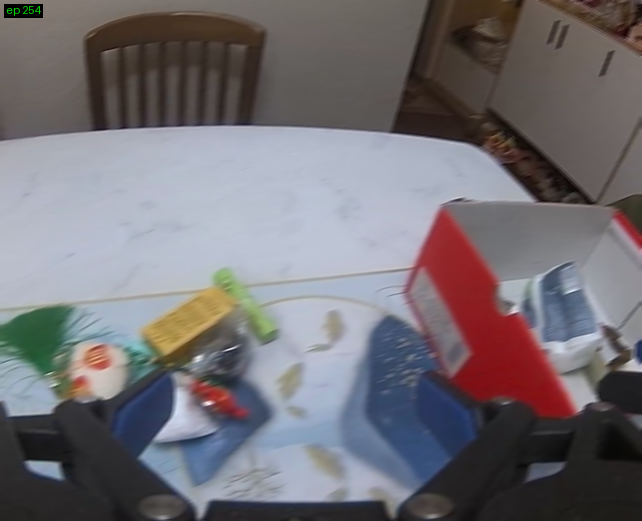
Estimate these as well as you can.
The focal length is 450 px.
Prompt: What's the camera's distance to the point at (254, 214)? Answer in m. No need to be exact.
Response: 0.49 meters

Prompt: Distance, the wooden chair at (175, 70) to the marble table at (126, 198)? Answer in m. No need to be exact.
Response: 0.76 meters

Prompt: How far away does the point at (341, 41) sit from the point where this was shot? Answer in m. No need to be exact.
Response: 1.26 meters

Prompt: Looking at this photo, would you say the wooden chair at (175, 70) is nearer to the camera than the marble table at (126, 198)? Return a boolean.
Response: false

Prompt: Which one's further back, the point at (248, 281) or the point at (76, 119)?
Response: the point at (76, 119)

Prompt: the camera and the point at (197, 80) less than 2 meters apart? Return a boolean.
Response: true

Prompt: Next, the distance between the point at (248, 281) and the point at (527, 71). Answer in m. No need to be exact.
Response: 2.50 meters

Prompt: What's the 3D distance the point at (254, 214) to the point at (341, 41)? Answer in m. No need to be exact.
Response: 0.99 meters

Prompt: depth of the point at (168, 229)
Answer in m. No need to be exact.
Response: 0.45 meters

